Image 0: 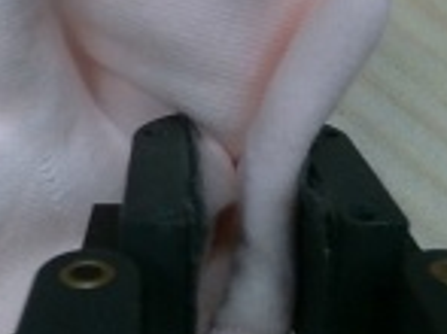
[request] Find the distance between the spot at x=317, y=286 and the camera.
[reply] ~8.0cm
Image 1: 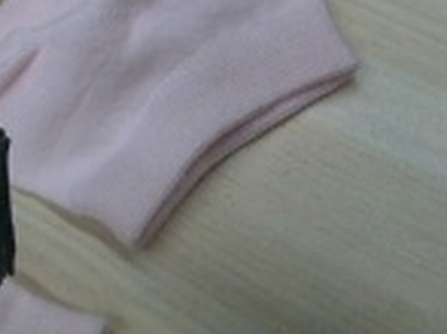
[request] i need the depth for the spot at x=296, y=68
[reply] ~15.2cm
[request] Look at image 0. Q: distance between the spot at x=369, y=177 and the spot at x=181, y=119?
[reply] ~3.0cm
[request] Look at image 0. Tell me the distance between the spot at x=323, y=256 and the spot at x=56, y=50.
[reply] ~4.8cm
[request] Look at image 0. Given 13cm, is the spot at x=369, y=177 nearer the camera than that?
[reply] yes
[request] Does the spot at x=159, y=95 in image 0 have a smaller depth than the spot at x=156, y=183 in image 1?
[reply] yes
